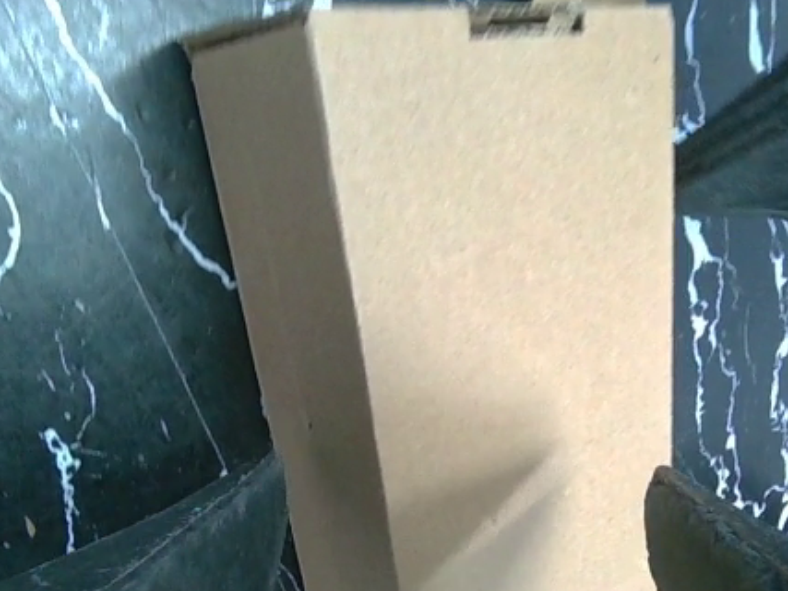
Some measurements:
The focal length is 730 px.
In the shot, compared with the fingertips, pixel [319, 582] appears lower.
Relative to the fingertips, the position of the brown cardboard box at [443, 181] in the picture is higher.
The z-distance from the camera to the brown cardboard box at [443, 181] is 5.0 in.
